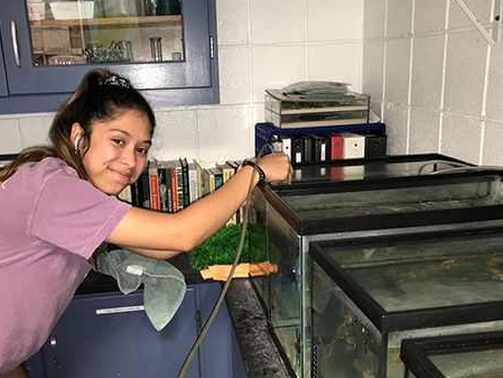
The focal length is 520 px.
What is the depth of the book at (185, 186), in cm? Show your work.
Edges: (183, 158), (187, 206)
Physical size ~ 17.7 cm
Size in the image = sqrt((187 - 183)**2 + (206 - 158)**2) = 48 px
Distance from the camera = focal length * physical size / size in the image = 520 * 17.7 / 48 = 191.8 cm
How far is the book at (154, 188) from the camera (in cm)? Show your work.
Edges: (152, 160), (155, 210)
Physical size ~ 18.3 cm
Size in the image = sqrt((155 - 152)**2 + (210 - 160)**2) = 50 px
Distance from the camera = focal length * physical size / size in the image = 520 * 18.3 / 50 = 190.3 cm
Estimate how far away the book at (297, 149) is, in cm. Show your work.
Edges: (297, 135), (297, 163)
Physical size ~ 9.1 cm
Size in the image = 163 - 135 = 28 px
Distance from the camera = focal length * physical size / size in the image = 520 * 9.1 / 28 = 169.0 cm
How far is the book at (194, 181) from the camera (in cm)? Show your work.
Edges: (194, 160), (195, 201)
Physical size ~ 15.0 cm
Size in the image = sqrt((195 - 194)**2 + (201 - 160)**2) = 41 px
Distance from the camera = focal length * physical size / size in the image = 520 * 15.0 / 41 = 190.2 cm
